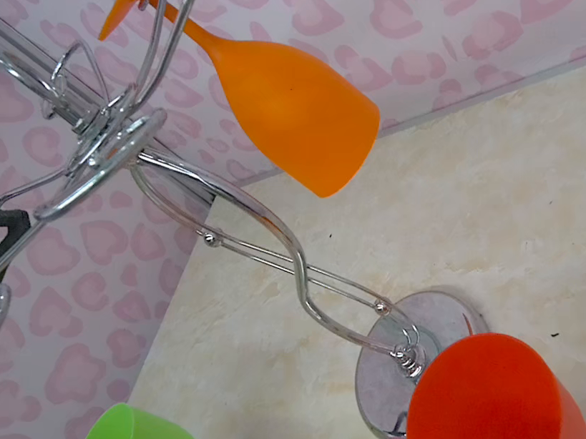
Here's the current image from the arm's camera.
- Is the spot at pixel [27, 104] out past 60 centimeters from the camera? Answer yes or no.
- yes
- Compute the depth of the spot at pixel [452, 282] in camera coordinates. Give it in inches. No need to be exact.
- around 18 inches
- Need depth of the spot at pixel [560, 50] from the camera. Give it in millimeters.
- around 529 millimeters
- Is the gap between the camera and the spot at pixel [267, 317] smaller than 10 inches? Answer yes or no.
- no
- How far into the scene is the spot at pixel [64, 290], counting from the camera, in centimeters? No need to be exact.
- around 88 centimeters
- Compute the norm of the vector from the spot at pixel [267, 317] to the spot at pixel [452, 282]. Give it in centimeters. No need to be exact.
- around 28 centimeters
